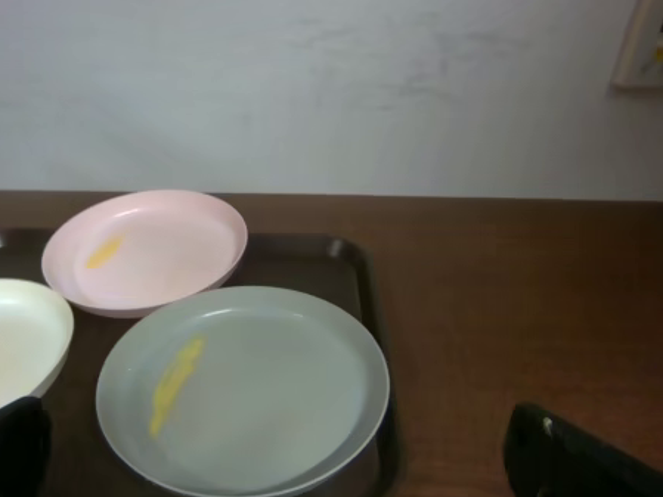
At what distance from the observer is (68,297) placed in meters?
0.378

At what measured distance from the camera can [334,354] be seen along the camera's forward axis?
0.355 meters

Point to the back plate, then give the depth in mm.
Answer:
[146, 249], 456 mm

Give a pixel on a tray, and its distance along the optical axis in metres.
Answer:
(324, 275), 0.456 metres

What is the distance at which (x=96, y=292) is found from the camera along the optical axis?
400 millimetres

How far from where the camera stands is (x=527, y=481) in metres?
0.091

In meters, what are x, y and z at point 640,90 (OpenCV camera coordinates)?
(0.350, -0.181, 0.589)

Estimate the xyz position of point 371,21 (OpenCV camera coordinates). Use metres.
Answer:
(0.042, -0.251, 0.535)

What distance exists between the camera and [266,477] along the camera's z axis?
10.52 inches

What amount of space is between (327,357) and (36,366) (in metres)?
0.213

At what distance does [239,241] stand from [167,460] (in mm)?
226

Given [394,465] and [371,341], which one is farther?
[371,341]

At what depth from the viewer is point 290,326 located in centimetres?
38.2

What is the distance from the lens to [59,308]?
0.351 meters

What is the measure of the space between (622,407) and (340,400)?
187 millimetres

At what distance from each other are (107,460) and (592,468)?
0.273 m

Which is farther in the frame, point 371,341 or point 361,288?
point 361,288

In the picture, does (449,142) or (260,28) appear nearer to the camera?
(260,28)

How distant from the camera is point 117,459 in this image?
26.9 centimetres
